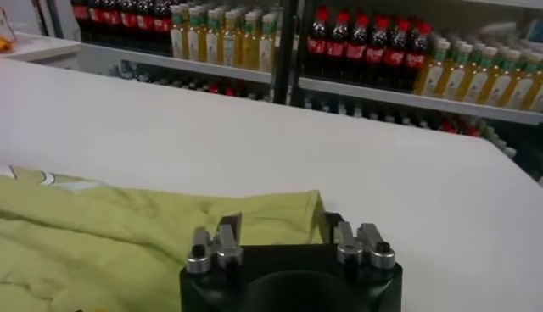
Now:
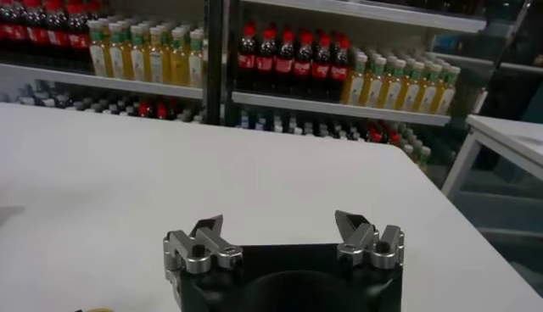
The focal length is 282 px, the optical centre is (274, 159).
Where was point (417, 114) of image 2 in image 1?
[503, 109]
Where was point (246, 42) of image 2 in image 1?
[318, 27]
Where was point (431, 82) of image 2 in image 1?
[526, 74]
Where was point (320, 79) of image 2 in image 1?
[393, 67]
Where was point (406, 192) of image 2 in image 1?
[499, 189]
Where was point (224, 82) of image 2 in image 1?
[293, 68]
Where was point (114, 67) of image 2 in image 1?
[190, 50]
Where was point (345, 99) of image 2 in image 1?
[419, 90]
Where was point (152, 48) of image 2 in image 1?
[225, 32]
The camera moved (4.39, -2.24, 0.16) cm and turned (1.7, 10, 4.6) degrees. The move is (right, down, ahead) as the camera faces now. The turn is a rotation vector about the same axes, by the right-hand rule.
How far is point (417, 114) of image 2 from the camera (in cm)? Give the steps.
Same point in image 1: (503, 109)
Lens distortion: small
With the camera's turn undone = (503, 109) rotated by (-1.7, -10, -4.6) degrees = (426, 108)
Disparity in x = 426 - 417 = 9 px, too small to triangulate
Depth ≈ 111.0 cm
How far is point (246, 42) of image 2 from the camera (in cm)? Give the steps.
Same point in image 1: (318, 27)
Lens distortion: small
With the camera's turn undone = (318, 27) rotated by (-1.7, -10, -4.6) degrees = (258, 37)
Disparity in x = 258 - 246 = 12 px
Pixels from centre = 258 - 274 = -16 px
Depth = (focal length * move right - pixels from centre * move ahead) / disparity = (282 * 4.39 - (-16) * 0.16) / 12 = (1237.98 - (-2.56)) / 12 = 1240.54 / 12 = 103.4 cm
